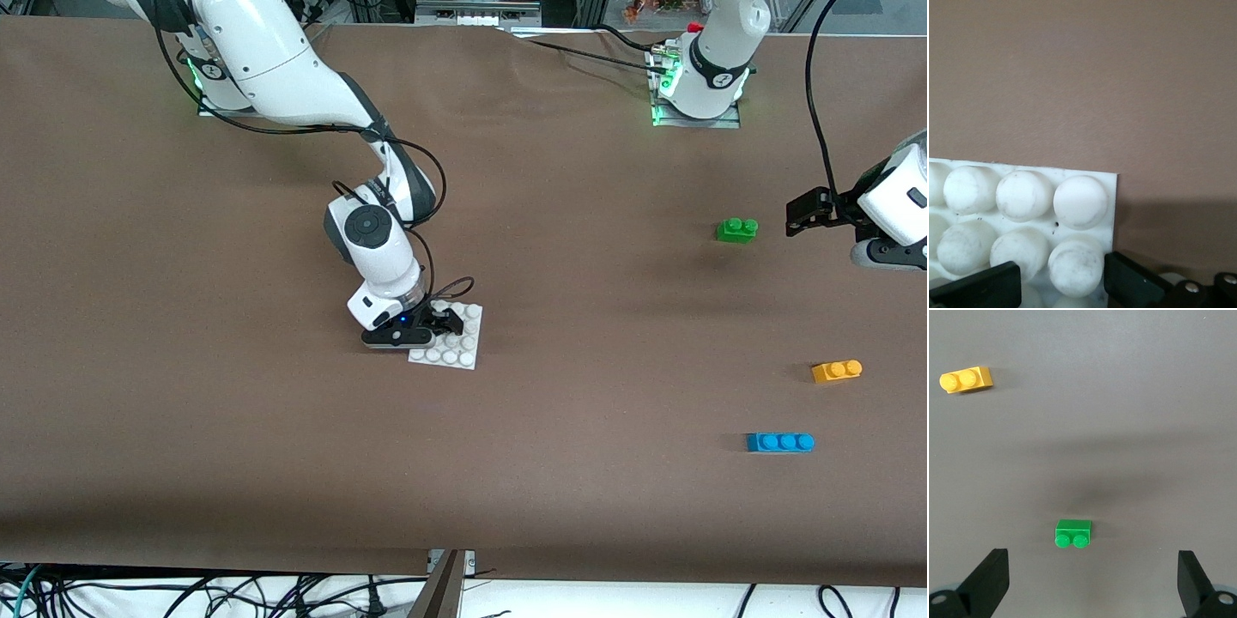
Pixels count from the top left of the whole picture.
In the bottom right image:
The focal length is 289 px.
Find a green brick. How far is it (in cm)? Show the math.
Position in the image: (1074, 532)
Edge pixels: (1055, 534), (1090, 534)
Size in the image = 1090 - 1055 = 35 px
Real size: about 6.6 cm
Depth = focal length * real size / size in the image = 289 * 6.6 / 35 = 54.5 cm
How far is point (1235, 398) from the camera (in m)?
0.513
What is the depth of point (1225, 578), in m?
0.614
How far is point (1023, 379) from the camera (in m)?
0.501
